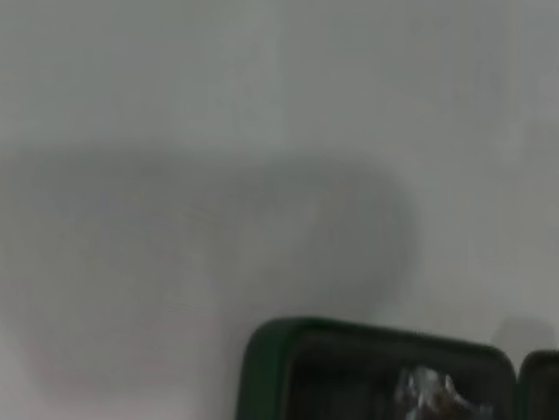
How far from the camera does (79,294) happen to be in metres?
0.22

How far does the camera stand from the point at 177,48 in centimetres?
23.8

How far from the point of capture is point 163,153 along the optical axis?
0.23 meters

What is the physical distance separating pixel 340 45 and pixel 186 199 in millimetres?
62

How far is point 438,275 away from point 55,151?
0.11 meters

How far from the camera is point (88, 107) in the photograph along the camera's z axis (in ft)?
0.73

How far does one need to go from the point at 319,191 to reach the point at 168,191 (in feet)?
0.14

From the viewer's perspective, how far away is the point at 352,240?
10.15 inches

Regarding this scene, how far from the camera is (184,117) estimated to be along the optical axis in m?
0.24

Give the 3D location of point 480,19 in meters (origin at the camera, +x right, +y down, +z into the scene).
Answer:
(0.056, -0.053, 0.290)

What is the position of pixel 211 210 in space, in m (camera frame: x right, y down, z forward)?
(-0.016, 0.000, 0.240)

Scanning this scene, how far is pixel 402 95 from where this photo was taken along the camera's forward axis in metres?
0.27

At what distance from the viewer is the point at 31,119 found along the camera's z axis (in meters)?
0.21

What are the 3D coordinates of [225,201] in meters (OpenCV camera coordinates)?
(-0.013, -0.002, 0.242)

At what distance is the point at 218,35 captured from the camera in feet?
0.80

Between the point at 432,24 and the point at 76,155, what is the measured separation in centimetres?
11.2

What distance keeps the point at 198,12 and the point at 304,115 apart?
37 mm

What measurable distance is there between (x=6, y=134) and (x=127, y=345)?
5.2cm
